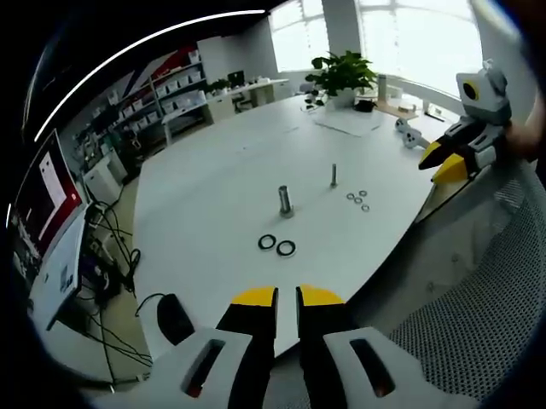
Is the spot at pixel (x=254, y=203) farther from the camera than the spot at pixel (x=212, y=309), or is it the other way around?
Answer:
The spot at pixel (x=254, y=203) is deeper.
Camera-to-spot at pixel (x=168, y=188) range?
Answer:
550 millimeters or so.
How far off is the spot at pixel (x=276, y=97) from whoever took this picture?
Answer:
The depth is 3023 millimeters.
Which is the more faraway one, the spot at pixel (x=190, y=124) or the spot at pixel (x=239, y=87)?
Answer:
Probably the spot at pixel (x=190, y=124).
Check: the spot at pixel (x=158, y=235) nearer than 600 millimeters to camera? (yes/no)
Answer:
Yes.
